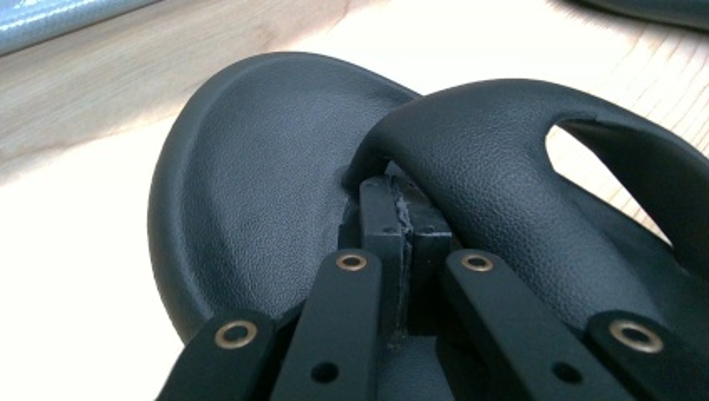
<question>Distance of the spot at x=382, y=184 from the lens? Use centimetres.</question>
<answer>Maybe 10.1 centimetres.</answer>
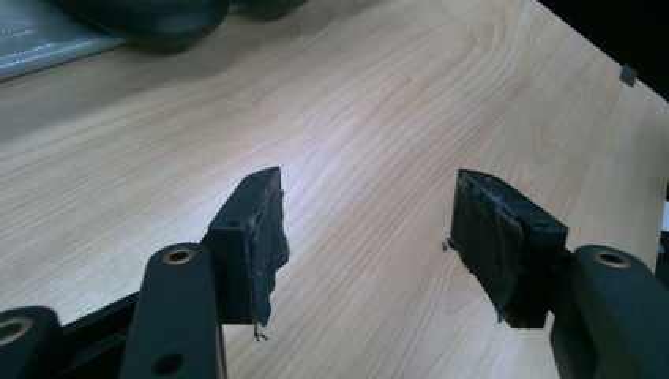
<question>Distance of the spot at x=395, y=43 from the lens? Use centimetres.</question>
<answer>Maybe 31.6 centimetres.</answer>
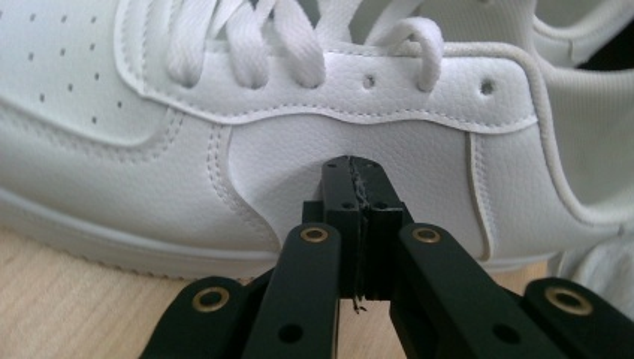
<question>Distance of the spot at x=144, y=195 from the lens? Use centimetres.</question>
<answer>Maybe 10.6 centimetres.</answer>
